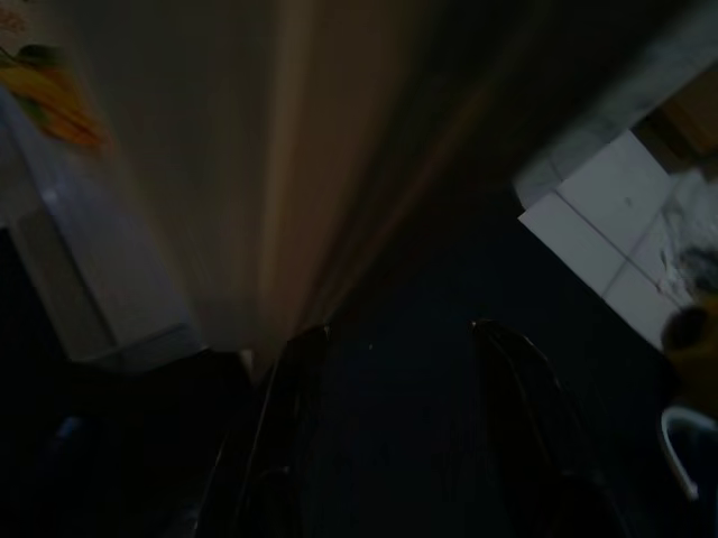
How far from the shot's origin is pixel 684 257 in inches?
40.33

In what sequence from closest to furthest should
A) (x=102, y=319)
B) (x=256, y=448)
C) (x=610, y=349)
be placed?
(x=256, y=448), (x=102, y=319), (x=610, y=349)

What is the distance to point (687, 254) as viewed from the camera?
1.025 m

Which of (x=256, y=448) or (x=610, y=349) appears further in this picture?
(x=610, y=349)

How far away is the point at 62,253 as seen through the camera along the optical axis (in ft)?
2.293

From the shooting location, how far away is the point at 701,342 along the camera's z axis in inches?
35.13

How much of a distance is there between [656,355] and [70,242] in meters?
1.116

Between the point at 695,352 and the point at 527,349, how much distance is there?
3.348 ft

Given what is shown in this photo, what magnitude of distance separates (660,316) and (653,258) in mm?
133

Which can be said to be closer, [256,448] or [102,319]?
[256,448]

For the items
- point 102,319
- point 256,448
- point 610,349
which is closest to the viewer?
point 256,448

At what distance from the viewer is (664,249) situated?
3.388ft

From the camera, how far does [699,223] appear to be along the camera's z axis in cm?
106.0

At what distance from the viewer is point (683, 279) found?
1011 mm

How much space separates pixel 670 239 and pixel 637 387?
36.6 centimetres

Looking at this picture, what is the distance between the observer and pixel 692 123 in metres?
1.035

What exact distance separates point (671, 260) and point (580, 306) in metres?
0.281

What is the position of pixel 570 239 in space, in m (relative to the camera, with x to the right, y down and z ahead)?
(0.456, -0.052, 0.981)

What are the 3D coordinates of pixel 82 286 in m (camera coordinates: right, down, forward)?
(-0.420, 0.035, 0.692)

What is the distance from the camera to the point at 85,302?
0.687m

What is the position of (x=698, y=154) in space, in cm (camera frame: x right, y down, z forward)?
(79.8, -25.7, 107.0)

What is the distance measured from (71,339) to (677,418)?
92.1 centimetres
